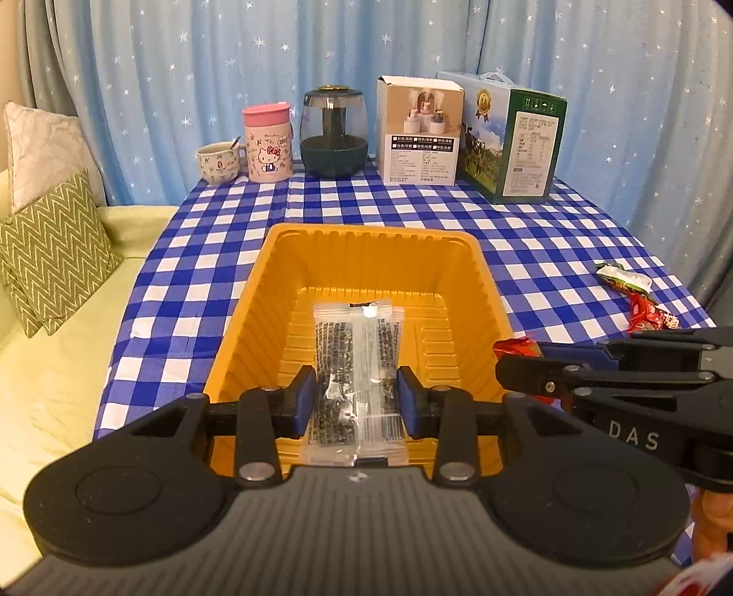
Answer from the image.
Prompt: What depth does the camera see the spot at (362, 381) at, in millimetres? Roughly is fine. Return JSON.
Response: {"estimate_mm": 147}

Prompt: If I'm looking through this camera, how far away is the spot at (167, 260), in millimetres? Roughly is fine. Return JSON.
Response: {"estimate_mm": 407}

Prompt: What distance separates the spot at (363, 191) from the camera, in millimetres? Roughly is fine. Return JSON.
Response: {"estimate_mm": 566}

Prompt: camera-to-spot at (336, 256) minus camera-to-spot at (361, 370), in millimetres? Roughly is fine. Return JSON.
Response: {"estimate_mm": 203}

Prompt: Measure the straight-line distance from the spot at (363, 191) to the spot at (336, 256). Answer in millimetres. Roughly is fine. Return JSON.
Response: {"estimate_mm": 252}

Prompt: Between the spot at (362, 381) and the spot at (285, 160), how far is it, in millimetres? Roughly is fine. Return JSON.
Response: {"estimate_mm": 542}

Prompt: Out of the spot at (285, 160) and the spot at (576, 161), which one is the farther away? Return JSON.
Response: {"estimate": "spot at (576, 161)"}

